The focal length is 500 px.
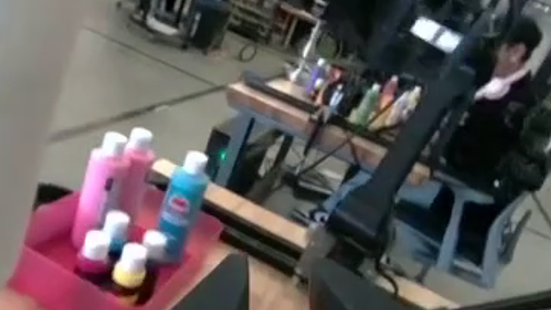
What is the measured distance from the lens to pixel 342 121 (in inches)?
75.12

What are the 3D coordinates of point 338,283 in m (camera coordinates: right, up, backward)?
(0.011, -0.023, -0.088)

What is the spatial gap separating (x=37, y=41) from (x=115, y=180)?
38.3cm

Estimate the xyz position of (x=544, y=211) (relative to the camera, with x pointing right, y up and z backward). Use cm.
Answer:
(260.8, -56.2, -499.0)

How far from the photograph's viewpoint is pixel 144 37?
567.1 centimetres

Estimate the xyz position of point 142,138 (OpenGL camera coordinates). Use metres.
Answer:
(-0.176, 0.022, -0.646)

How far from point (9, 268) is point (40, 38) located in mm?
160

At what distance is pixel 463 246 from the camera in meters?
2.020

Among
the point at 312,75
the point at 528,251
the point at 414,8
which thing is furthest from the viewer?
the point at 528,251

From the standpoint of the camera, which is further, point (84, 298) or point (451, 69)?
point (84, 298)

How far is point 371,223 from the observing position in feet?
2.365

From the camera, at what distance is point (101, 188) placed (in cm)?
60.0

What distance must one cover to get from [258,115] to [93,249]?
140.9cm

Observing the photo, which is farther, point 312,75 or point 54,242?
point 312,75

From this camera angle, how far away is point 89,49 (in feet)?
15.908

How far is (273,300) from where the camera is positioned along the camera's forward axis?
70.5cm

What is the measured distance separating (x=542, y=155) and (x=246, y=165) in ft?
3.909

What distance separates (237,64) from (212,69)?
0.452 m

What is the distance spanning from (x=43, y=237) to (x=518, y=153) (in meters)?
1.563

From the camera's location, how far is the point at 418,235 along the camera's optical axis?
6.692 feet

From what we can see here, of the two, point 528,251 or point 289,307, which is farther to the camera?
point 528,251

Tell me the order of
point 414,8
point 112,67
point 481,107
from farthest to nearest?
point 112,67 → point 481,107 → point 414,8

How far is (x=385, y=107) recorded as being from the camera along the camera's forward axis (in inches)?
78.92
